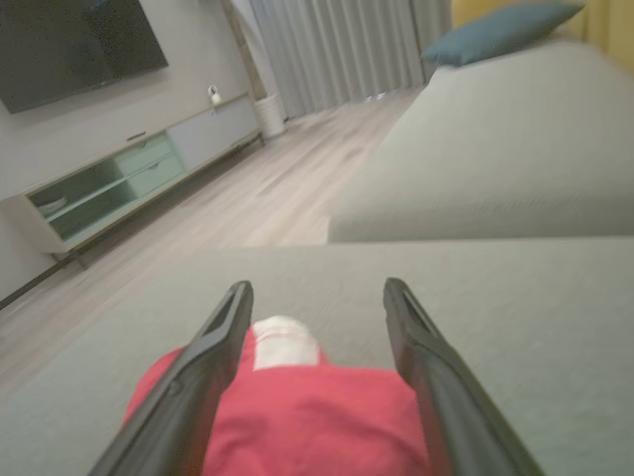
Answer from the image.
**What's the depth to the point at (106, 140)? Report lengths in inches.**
90.6 inches

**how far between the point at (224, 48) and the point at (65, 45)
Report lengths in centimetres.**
155.0 centimetres

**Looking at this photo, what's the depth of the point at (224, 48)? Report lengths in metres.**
3.266 metres

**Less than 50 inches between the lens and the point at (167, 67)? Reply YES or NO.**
NO

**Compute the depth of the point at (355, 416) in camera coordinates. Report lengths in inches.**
5.3 inches

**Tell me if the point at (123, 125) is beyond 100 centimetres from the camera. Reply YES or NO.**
YES

